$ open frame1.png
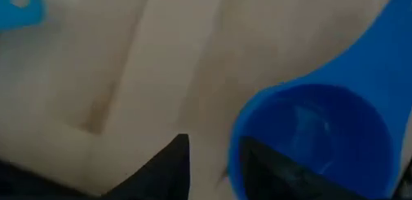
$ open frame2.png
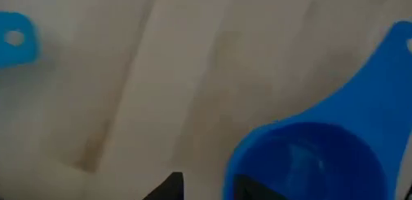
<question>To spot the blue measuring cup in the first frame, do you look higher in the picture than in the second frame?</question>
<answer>yes</answer>
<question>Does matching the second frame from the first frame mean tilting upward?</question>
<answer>yes</answer>
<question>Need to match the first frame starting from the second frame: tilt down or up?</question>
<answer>down</answer>
